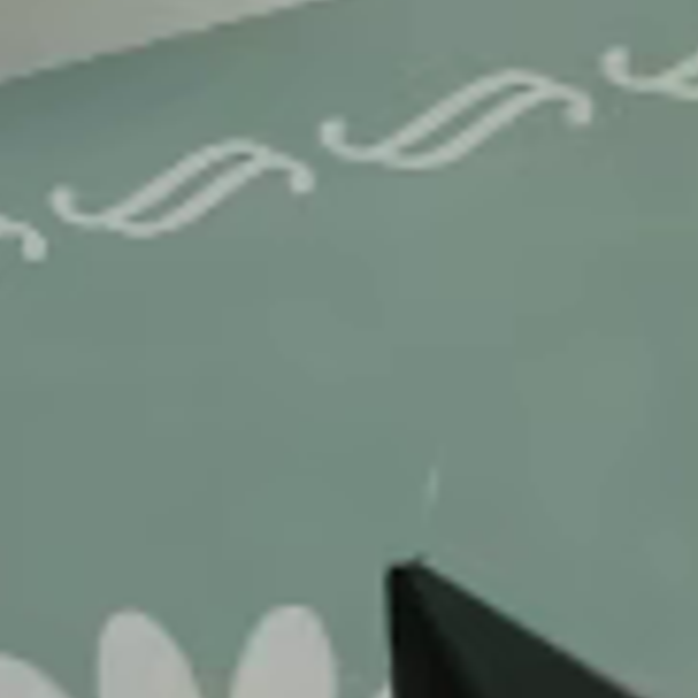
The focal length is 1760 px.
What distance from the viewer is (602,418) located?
0.246 metres

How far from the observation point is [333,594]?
0.826 feet

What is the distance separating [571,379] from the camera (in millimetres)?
245

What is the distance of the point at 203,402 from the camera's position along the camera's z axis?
0.244 meters

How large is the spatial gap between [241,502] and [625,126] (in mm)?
73

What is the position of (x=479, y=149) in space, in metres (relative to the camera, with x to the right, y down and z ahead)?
(0.017, -0.027, 0.236)

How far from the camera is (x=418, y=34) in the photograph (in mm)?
232

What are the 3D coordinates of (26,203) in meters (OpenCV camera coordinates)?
(-0.044, -0.020, 0.236)

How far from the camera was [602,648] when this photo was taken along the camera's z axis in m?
0.255

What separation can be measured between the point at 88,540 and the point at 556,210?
0.262 ft

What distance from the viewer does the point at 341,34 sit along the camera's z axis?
231 millimetres

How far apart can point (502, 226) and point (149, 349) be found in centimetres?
5.1

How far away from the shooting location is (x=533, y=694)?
0.528 feet

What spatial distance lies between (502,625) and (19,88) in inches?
3.97

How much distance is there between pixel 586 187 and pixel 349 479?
52 millimetres

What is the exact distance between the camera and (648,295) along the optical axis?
242 mm

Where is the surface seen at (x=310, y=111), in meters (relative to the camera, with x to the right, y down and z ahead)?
(-0.005, -0.032, 0.234)
